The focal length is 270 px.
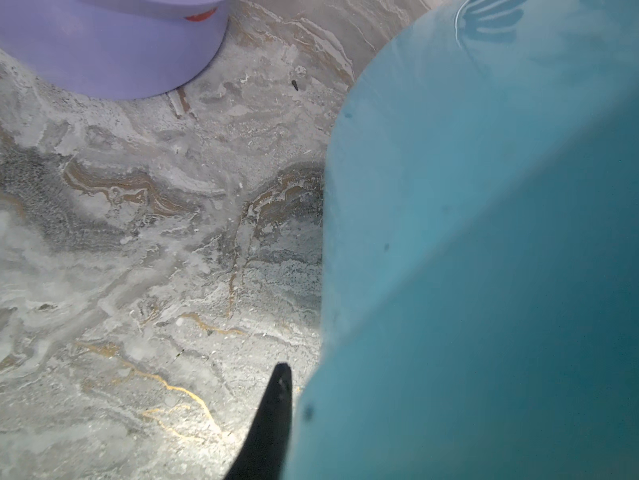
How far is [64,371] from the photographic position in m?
0.154

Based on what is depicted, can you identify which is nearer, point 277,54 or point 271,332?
point 271,332

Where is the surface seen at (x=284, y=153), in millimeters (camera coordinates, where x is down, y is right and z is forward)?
(-62, -28, 203)

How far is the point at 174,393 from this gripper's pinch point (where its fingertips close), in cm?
12.0

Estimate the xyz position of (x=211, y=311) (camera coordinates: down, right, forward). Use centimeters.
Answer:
(4.4, -7.3, 17.8)

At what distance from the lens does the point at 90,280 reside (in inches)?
6.35

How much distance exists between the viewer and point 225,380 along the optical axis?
0.176 meters

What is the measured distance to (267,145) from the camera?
20.0 centimetres

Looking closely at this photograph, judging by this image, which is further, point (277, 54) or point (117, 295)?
point (277, 54)

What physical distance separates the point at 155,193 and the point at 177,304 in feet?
0.232

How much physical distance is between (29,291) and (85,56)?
131 millimetres

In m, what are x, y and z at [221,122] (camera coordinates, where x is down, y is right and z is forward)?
(-0.081, -0.073, 0.192)

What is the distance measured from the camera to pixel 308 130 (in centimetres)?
21.0

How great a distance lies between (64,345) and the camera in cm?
15.5

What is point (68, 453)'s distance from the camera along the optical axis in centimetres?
15.2

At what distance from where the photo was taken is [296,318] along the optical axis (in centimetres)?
19.2

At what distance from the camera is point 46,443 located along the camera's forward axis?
0.149 meters

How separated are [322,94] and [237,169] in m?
0.092

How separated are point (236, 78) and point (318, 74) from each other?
67 millimetres

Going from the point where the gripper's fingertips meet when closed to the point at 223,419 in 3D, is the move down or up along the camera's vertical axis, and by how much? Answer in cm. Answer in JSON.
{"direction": "down", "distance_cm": 6.1}

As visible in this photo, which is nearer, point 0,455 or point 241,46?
point 0,455

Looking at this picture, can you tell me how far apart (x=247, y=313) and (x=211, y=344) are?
0.095ft

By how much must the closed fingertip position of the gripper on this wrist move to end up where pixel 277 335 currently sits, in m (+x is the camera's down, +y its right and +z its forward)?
(0.015, -0.025, 0.091)

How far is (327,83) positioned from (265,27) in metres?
0.064
